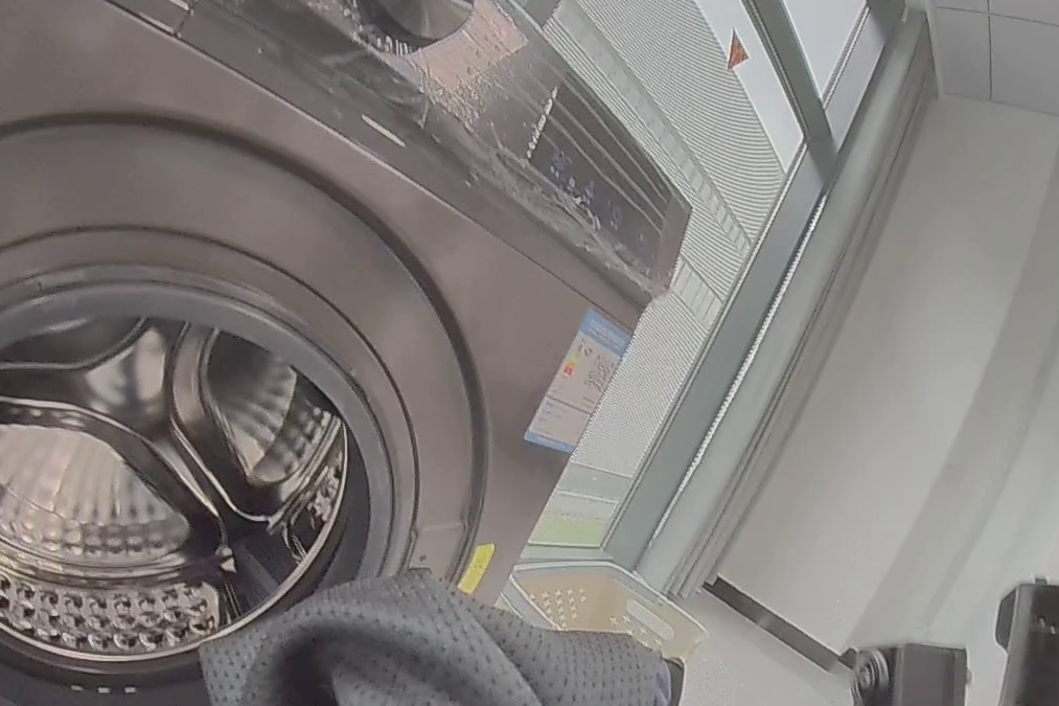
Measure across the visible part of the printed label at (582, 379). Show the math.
True span ~ 11.6 cm
Endpoints: (547, 447), (613, 321)
Span in the image = sqrt((613 - 547)**2 + (447 - 321)**2) = 142 px
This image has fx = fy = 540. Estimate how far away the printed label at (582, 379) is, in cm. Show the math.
Depth = focal length * true span / span in the image = 540 * 11.6 / 142 = 44.1 cm
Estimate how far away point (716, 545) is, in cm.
234.3
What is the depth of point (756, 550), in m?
2.408
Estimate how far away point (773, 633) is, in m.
2.283
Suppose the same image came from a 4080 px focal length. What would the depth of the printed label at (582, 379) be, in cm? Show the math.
Depth = focal length * true span / span in the image = 4080 * 11.6 / 142 = 333.3 cm
